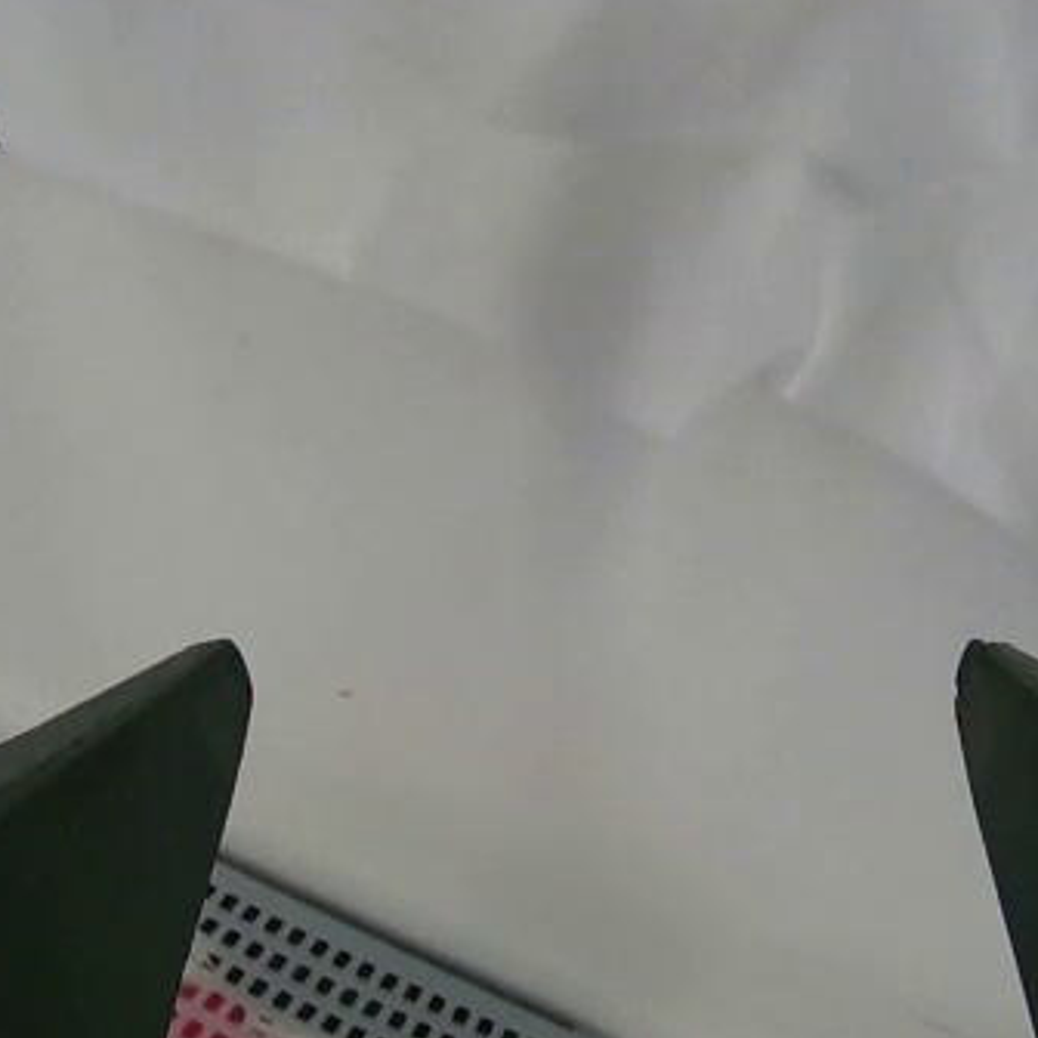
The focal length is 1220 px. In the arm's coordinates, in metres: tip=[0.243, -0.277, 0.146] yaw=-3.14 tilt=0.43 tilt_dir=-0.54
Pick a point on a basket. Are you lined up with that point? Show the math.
Basket: at (418, 1030)
Where the gripper would land: (839, 237)
Offset right in the image ≈ -0.118 m
Offset up in the image ≈ -0.333 m
Image right, in the arm's axes = (cos(yaw), sin(yaw)) = (cos(-3.14), sin(-3.14)) = (-1.000, -0.002)
Image up, in the arm's axes = (-sin(yaw), cos(yaw)) = (0.002, -1.000)
Move = offset right · image right + offset up · image up = -0.118 · (-1.000, -0.002) + (-0.333) · (0.002, -1.000) = (0.117, 0.333) m
Target = tip + move = (0.243, -0.277) + (0.117, 0.333) = (0.360, 0.056) m
Distance to move = √(0.117² + 0.333²) = 0.353 m
Lined up (within 0.02 m)? 0.353 ≥ 0.02, so no
